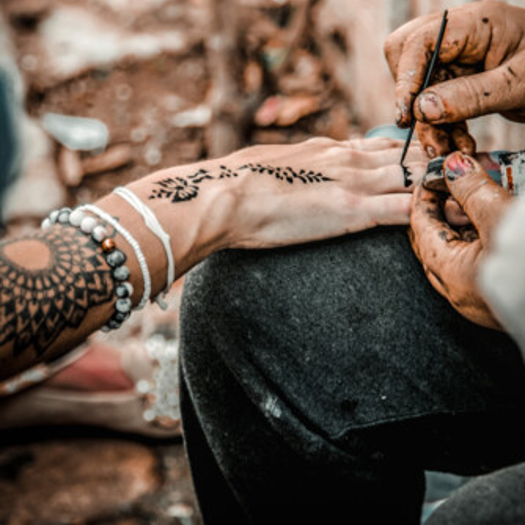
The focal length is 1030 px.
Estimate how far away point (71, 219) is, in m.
0.66
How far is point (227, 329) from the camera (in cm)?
69.5
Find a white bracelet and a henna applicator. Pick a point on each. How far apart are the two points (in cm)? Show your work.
White bracelet: at (156, 231), depth ~ 67.3 cm
Henna applicator: at (422, 90), depth ~ 69.3 cm
Offset across the image ~ 19.9 cm
Depth offset = 69.3 - 67.3 = 2.0 cm
Total distance = sqrt(offset across the image**2 + depth offset**2) = sqrt(19.9**2 + 2.0**2) = 20.0 cm
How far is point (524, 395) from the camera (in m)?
0.68
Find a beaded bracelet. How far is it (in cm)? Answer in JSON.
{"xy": [109, 255], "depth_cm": 64.7}
